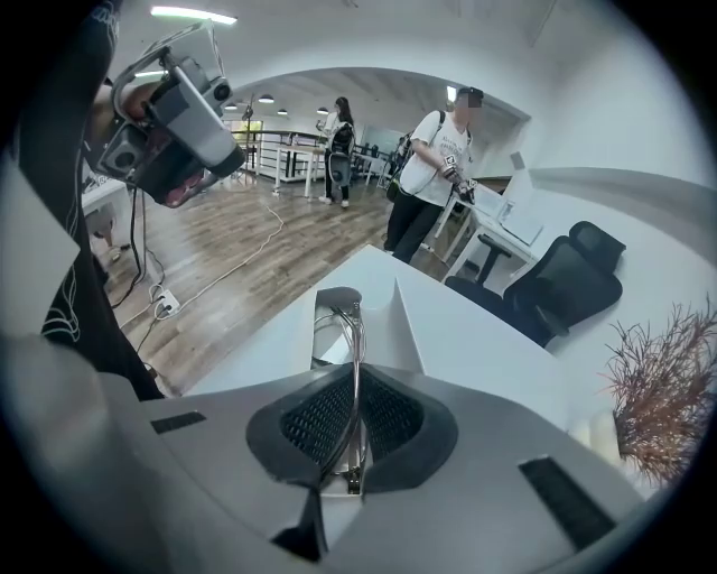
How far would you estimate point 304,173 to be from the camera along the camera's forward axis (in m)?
3.27

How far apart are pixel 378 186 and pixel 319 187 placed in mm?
2061

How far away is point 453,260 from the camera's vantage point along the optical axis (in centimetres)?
206.7

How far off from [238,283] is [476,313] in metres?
1.34

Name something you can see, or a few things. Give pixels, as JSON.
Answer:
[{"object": "open glasses case", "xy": [392, 326]}]

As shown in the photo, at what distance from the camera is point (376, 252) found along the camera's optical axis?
0.969 feet

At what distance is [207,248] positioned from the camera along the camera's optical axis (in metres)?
1.23

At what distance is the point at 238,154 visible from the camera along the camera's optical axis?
0.08m

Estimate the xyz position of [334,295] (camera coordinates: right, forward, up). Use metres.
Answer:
(-0.024, 0.176, -0.012)

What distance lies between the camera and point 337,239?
70.71 inches

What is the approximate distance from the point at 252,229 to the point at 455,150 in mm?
1943

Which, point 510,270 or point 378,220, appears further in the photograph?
point 378,220

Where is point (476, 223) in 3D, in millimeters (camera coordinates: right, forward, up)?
(915, 1107, 461)

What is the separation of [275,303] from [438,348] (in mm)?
1080

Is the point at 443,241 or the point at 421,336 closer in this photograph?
the point at 421,336

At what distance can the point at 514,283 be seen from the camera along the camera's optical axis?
0.82m

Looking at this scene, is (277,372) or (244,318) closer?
(277,372)

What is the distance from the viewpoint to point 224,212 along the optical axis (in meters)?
1.72
